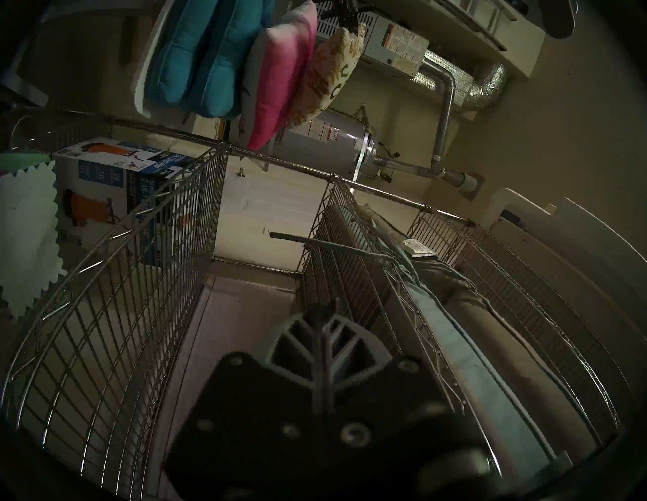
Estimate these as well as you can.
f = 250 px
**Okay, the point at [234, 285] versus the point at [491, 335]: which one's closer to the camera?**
The point at [491, 335]

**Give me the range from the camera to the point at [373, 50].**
1.78 metres

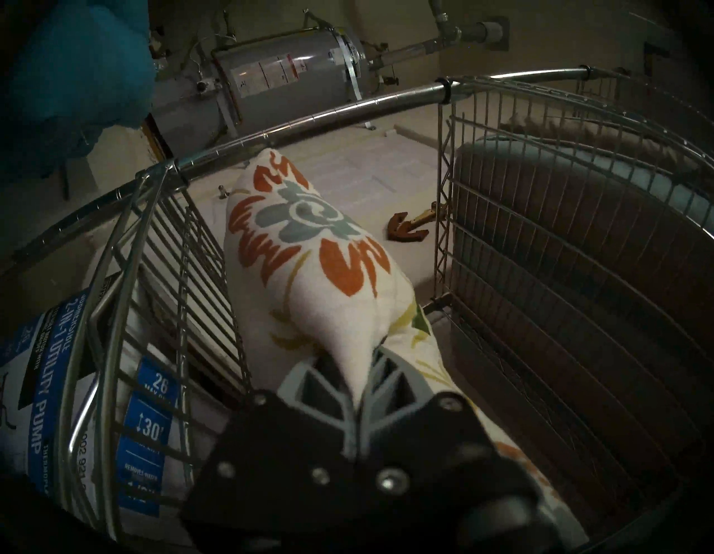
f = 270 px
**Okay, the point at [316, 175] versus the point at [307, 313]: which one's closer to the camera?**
The point at [307, 313]

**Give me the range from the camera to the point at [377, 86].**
2.03 metres

